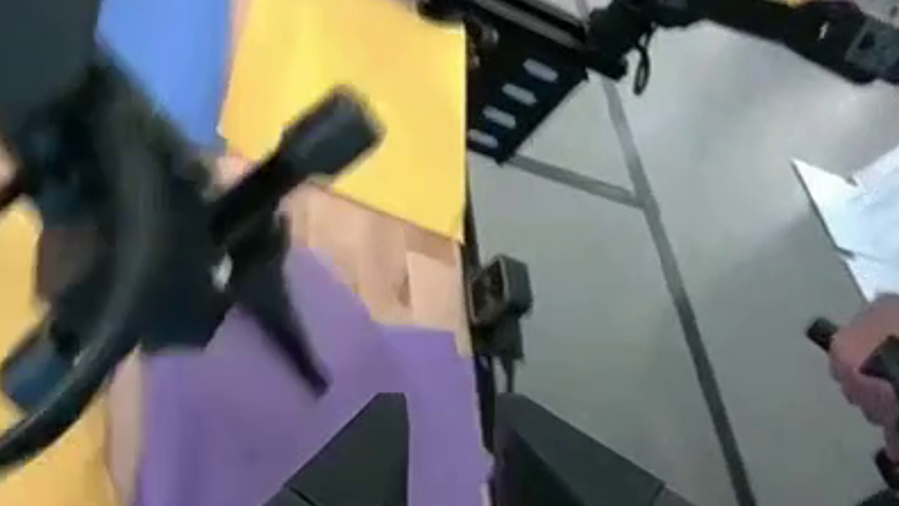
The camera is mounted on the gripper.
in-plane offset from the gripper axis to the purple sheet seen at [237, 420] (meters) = left 0.097 / down 0.172
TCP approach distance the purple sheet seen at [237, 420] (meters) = 0.308
